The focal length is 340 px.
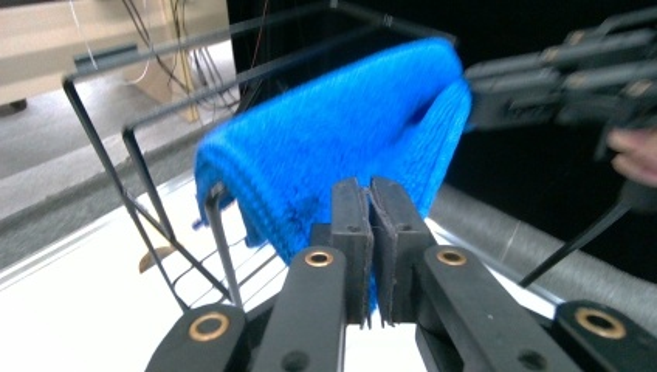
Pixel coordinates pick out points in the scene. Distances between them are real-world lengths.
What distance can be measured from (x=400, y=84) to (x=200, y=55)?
1.61 metres

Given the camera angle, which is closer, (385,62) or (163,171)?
(385,62)

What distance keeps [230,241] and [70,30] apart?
110.2cm

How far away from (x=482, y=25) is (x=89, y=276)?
1002 millimetres

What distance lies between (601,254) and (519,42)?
78.7 centimetres

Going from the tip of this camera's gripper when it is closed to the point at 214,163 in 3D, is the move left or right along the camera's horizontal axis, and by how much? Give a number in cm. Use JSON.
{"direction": "left", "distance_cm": 4.6}

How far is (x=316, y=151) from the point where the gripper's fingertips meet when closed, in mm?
32

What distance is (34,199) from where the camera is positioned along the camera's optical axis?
1.17 metres

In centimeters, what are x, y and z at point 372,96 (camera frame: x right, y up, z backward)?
(1.9, 3.9, -14.8)

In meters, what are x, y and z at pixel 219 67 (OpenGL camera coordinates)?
(-0.593, 0.642, -1.811)

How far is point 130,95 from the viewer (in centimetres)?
170.2

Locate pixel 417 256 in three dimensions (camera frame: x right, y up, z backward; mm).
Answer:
(17, -14, -65)

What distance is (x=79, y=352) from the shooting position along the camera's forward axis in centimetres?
30.3

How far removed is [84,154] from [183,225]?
1.24 metres

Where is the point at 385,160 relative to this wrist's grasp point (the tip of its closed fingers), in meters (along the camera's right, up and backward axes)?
(0.017, 0.020, -0.045)

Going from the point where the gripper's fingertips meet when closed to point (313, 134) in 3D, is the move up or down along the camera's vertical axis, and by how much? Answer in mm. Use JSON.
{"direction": "up", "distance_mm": 28}

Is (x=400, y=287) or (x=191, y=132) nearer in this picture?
(x=400, y=287)

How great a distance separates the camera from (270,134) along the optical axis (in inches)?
4.69

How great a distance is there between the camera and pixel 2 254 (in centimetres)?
101.9

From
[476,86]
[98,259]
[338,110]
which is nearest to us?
[338,110]

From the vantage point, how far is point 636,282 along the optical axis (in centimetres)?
112.2

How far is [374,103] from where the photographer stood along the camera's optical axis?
0.15 m

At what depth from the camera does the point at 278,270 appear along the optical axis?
38.5 centimetres

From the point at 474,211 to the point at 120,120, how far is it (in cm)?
160.6

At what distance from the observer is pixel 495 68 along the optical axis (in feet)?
0.59

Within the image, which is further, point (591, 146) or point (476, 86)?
point (591, 146)

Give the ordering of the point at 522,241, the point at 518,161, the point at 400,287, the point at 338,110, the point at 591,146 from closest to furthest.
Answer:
1. the point at 400,287
2. the point at 338,110
3. the point at 591,146
4. the point at 518,161
5. the point at 522,241
